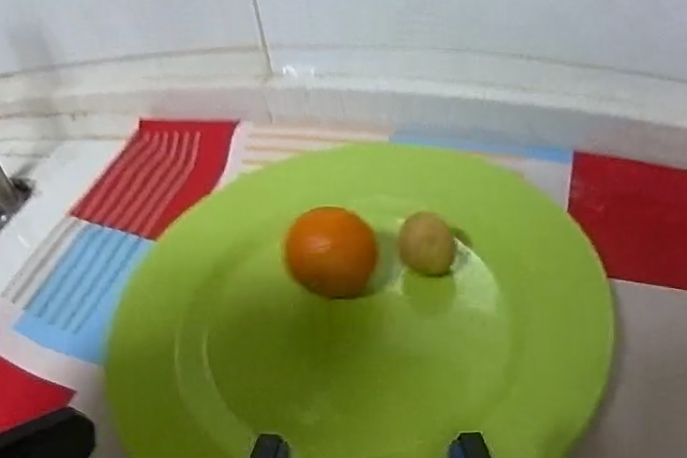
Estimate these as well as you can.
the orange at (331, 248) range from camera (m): 0.23
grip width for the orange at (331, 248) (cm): 4
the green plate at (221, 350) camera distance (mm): 246
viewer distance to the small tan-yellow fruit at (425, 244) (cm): 25
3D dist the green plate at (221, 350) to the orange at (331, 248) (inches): 3
